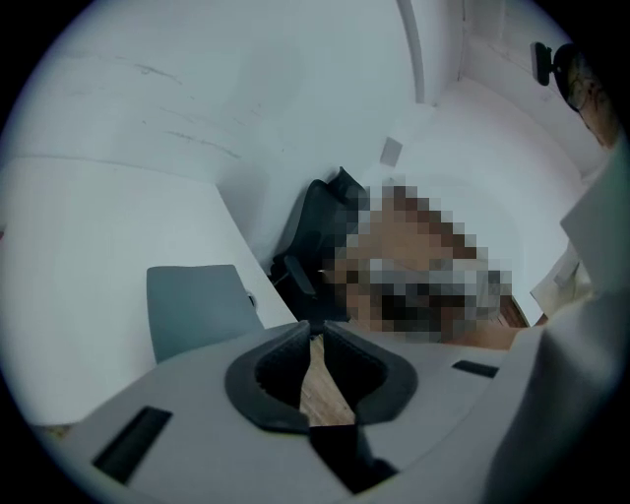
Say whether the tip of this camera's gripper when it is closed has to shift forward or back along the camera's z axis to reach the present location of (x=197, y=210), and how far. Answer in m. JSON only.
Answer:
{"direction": "forward", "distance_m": 0.226}

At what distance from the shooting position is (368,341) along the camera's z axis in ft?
0.23

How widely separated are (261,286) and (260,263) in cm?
81.3

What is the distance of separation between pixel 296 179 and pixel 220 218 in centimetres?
50.2

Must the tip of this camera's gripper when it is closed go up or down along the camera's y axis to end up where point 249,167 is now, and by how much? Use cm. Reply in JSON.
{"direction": "up", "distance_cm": 40.5}

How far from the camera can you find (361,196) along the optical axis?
3.182 feet

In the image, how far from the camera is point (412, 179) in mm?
1014

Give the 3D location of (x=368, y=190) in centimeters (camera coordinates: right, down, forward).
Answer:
(46.3, -52.9, 117.5)

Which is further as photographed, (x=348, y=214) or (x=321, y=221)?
(x=348, y=214)

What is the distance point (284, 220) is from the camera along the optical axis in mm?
925

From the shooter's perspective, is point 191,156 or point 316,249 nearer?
point 191,156

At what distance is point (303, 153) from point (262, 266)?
2.689 feet

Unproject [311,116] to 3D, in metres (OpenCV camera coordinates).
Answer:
(-0.012, -0.596, 0.520)

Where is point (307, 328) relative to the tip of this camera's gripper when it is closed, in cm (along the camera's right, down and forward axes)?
(-1.3, -0.1, -1.4)

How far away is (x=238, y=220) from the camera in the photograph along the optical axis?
696 mm

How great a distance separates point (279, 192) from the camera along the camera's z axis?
736 mm

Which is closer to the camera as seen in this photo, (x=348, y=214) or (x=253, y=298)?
(x=253, y=298)

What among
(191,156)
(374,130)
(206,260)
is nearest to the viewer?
(206,260)

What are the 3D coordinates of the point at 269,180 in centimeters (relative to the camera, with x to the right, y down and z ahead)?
(-21.3, -34.1, 65.1)

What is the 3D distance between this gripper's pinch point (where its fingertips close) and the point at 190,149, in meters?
0.62

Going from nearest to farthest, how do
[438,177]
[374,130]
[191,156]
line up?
[191,156] < [374,130] < [438,177]

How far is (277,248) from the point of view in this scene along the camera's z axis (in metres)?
1.07

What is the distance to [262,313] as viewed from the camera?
250mm

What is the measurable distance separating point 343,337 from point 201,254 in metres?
0.30

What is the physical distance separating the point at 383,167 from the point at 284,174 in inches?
35.33

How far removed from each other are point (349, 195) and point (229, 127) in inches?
30.26

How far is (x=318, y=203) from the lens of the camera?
85.0cm
